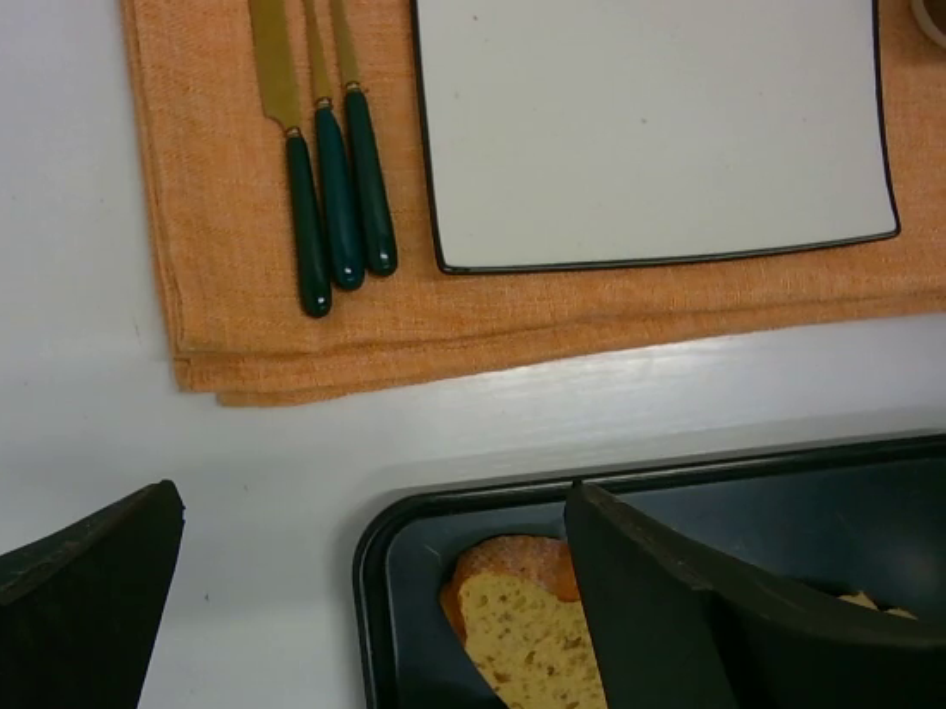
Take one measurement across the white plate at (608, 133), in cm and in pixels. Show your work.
Real size: about 21.1 cm
Edge pixels: (427, 137), (881, 115)
Size in the image = sqrt((881 - 427)^2 + (137 - 115)^2) = 455 px
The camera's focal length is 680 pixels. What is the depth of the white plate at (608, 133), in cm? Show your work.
Depth = focal length * real size / size in the image = 680 * 21.1 / 455 = 31.5 cm
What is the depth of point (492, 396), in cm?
33.2
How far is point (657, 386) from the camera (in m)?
0.336
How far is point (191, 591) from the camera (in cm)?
33.0
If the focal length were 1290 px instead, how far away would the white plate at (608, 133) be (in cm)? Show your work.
Depth = focal length * real size / size in the image = 1290 * 21.1 / 455 = 59.8 cm
